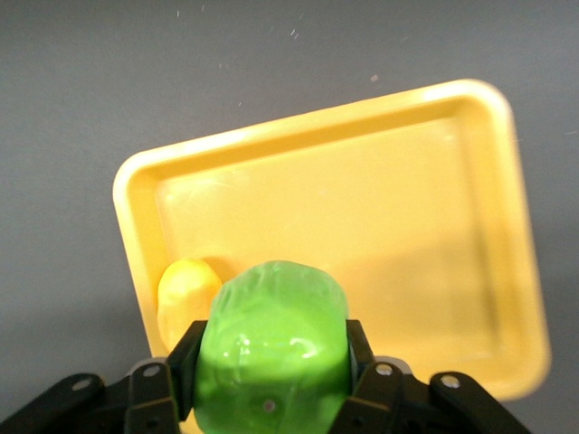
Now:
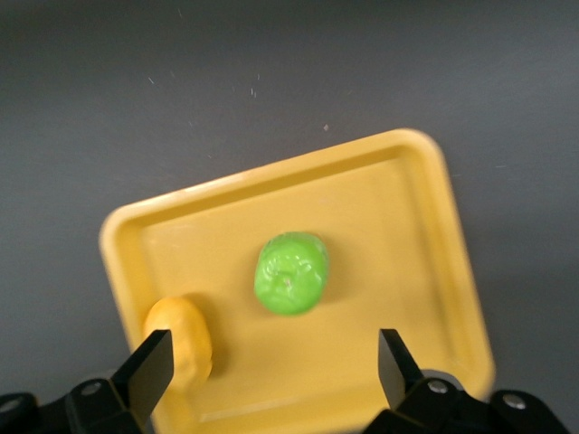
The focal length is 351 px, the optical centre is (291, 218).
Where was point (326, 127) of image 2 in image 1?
[374, 77]
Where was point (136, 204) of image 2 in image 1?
[154, 151]
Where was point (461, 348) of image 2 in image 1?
[511, 336]
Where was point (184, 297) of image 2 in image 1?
[202, 261]
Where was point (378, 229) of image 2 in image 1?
[426, 196]
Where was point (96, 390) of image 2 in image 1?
on the gripper
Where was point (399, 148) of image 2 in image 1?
[459, 103]
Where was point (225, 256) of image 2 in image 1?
[250, 217]
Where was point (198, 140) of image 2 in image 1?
[227, 84]
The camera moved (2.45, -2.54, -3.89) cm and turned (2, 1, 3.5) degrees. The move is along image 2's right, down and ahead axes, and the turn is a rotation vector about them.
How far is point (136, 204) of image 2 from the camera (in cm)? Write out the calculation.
Match in image 1: (154, 151)
Lens distortion: small
Corrected for the turn = (154, 151) rotated by (-2, -1, -3.5) degrees = (144, 172)
Disparity in y = 172 - 204 = -32 px
Pixels from centre = 172 - 218 = -46 px
Depth = (focal length × move down - pixels from centre × move ahead) / disparity = (351 × (-2.54) - (-46) × (-3.89)) / (-32) = (-891.54 - 178.94) / (-32) = -1070.48 / (-32) = 33.5 cm
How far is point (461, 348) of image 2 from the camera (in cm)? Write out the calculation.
Match in image 1: (511, 336)
Lens distortion: small
Corrected for the turn = (511, 336) rotated by (-2, -1, -3.5) degrees = (512, 335)
Disparity in x = 512 - 461 = 51 px
Pixels from centre = 512 - 291 = 221 px
Depth = (focal length × move right - pixels from centre × move ahead) / disparity = (351 × 2.45 - 221 × (-3.89)) / 51 = (859.95 - (-859.69)) / 51 = 1719.64 / 51 = 33.7 cm
